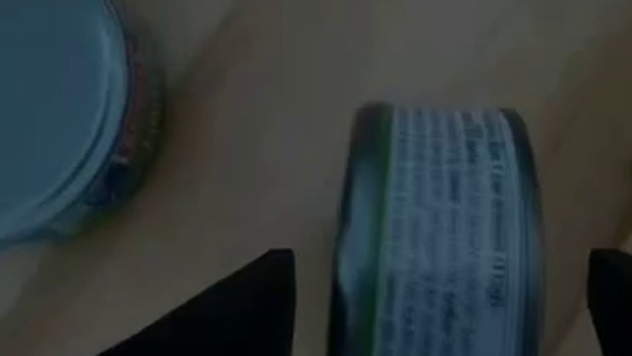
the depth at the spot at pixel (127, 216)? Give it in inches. ~7.2 inches
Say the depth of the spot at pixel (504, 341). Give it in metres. ~0.083 metres
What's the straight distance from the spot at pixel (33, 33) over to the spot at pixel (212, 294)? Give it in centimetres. ~10.0 centimetres
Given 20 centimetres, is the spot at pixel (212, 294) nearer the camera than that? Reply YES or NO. YES
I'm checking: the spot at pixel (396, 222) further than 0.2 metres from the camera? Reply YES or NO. NO
